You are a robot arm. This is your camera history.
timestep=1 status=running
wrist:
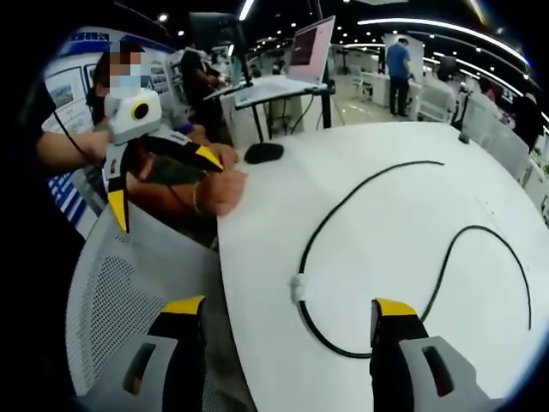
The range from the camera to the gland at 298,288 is 21.4 centimeters.
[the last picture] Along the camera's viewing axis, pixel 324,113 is 62.6 centimeters out.
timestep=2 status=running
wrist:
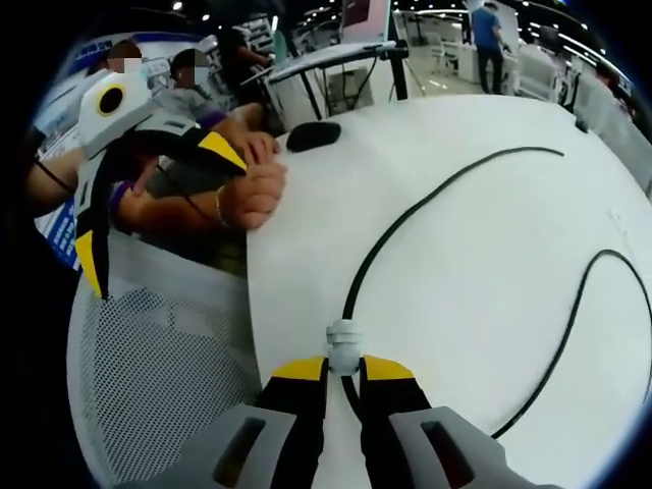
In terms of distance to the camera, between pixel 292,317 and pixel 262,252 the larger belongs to pixel 262,252.
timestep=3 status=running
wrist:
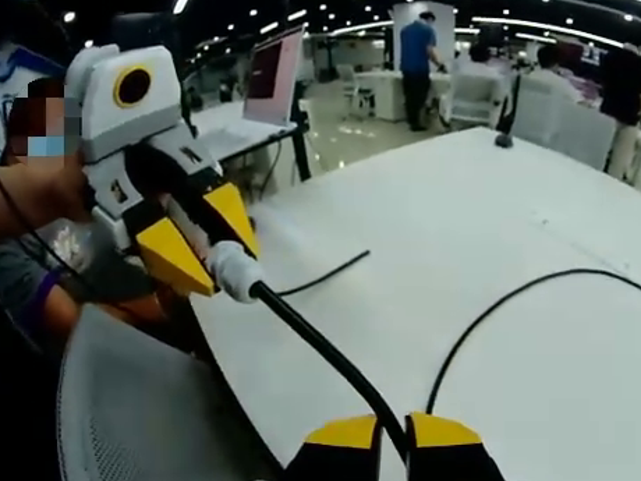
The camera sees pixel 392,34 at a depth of 475.6 centimeters.
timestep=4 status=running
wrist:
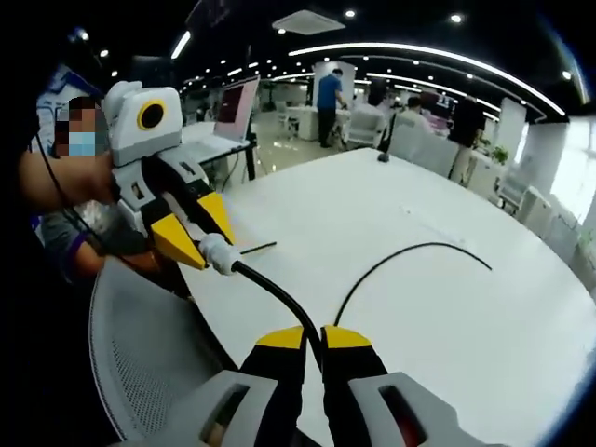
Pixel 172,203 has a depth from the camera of 16.4 centimeters.
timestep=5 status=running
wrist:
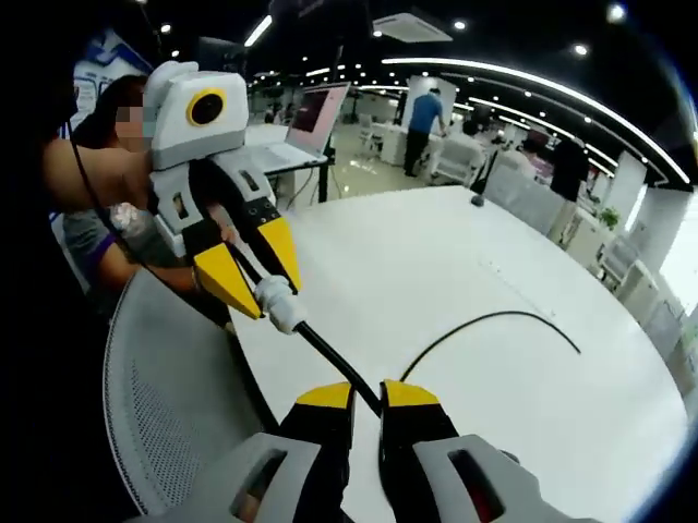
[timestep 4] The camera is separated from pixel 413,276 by 37.8 centimeters.
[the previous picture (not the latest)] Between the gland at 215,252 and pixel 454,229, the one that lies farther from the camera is pixel 454,229.
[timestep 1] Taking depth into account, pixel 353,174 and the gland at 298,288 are 26.6 centimeters apart.
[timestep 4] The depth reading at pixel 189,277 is 35.7 centimeters.
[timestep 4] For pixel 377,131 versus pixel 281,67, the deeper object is pixel 281,67.
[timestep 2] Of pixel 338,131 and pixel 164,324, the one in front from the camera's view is pixel 164,324.
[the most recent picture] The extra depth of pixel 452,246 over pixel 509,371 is 29.0 centimeters.
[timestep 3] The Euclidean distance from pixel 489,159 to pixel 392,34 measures 564.7 centimeters.
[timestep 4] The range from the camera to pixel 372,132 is 257.0 centimeters.
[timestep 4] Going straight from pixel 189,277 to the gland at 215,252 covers 30.7 centimeters.
